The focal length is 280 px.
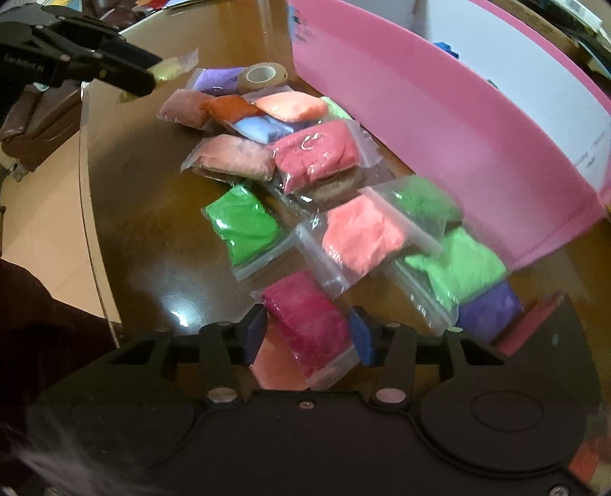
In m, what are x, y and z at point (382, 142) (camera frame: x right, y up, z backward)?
(0.064, 0.089, -0.223)

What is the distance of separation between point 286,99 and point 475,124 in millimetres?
142

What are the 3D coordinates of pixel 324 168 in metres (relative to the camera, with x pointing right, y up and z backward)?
(0.010, 0.050, -0.172)

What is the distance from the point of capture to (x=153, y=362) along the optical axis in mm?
63

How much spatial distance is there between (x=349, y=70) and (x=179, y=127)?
176 millimetres

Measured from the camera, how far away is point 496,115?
11.5cm

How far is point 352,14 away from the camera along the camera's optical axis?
0.144 meters

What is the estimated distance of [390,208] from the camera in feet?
0.549

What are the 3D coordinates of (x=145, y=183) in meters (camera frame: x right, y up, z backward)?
(-0.150, 0.060, -0.228)

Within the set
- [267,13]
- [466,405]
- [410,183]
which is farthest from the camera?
[267,13]

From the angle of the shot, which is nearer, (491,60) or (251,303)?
(251,303)

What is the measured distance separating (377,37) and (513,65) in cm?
21.2

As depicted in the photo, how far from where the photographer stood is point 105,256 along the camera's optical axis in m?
0.206

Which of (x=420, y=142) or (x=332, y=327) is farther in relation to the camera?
(x=420, y=142)

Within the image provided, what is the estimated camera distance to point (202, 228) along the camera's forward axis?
20.8 cm

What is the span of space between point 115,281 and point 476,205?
285mm

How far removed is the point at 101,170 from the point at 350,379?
311 millimetres

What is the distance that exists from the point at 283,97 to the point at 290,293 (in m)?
0.159

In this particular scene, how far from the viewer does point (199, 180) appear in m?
0.224

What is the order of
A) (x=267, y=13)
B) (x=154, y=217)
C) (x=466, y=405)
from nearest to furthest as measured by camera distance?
(x=466, y=405) → (x=154, y=217) → (x=267, y=13)

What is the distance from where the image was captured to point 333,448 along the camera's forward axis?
0.136ft

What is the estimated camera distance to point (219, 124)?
0.788ft

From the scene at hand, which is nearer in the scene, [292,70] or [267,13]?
[292,70]
